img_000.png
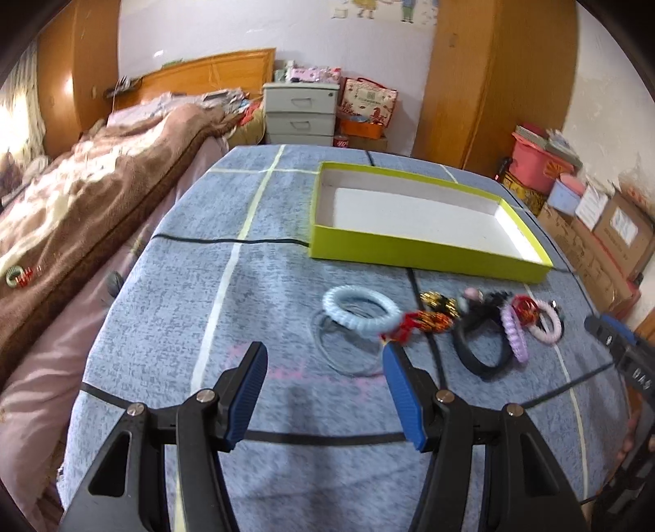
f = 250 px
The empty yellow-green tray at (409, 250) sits 202 millimeters from the camera.
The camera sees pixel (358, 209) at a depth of 277 millimeters.
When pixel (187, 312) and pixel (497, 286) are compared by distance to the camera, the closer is pixel (187, 312).
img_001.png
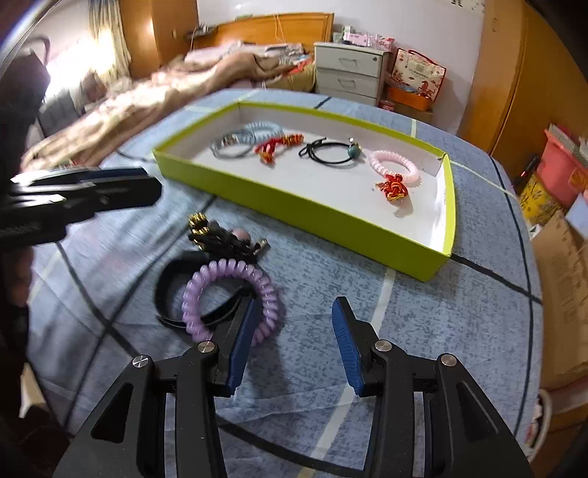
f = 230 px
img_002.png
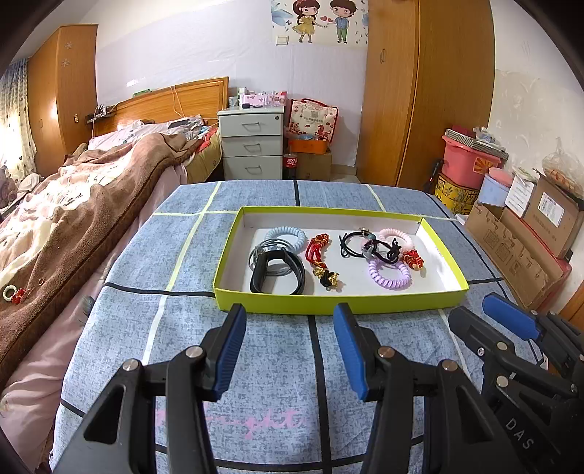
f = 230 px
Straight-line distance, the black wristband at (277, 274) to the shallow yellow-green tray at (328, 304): 74 millimeters.
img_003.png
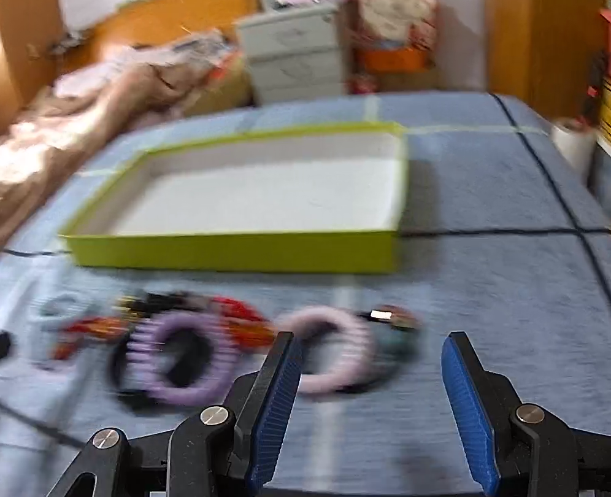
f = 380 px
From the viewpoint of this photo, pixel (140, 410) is 179 millimeters away.
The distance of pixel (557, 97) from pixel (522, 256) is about 993 millimeters.
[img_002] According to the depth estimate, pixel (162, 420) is 119 millimeters from the camera.
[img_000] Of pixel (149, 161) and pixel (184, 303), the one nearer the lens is pixel (184, 303).
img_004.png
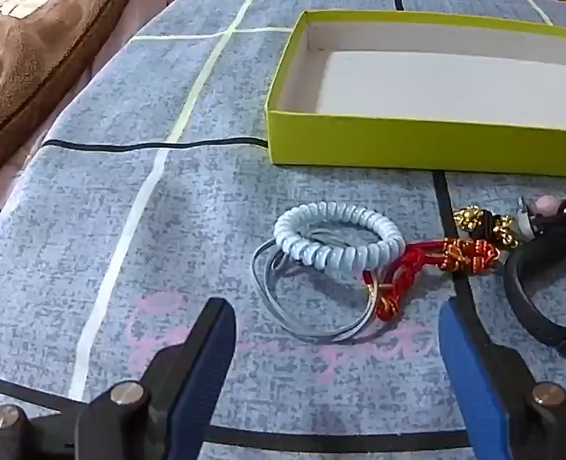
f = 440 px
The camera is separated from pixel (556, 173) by 208 millimeters.
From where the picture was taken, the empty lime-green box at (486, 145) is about 204 millimeters away.
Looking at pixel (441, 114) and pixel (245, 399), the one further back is pixel (441, 114).
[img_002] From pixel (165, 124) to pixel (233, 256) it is 1630 millimeters.
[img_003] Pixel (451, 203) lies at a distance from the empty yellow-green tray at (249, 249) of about 146 millimeters.
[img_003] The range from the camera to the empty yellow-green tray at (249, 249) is 229 millimeters.
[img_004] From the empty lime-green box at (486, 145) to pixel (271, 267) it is 123 millimeters.
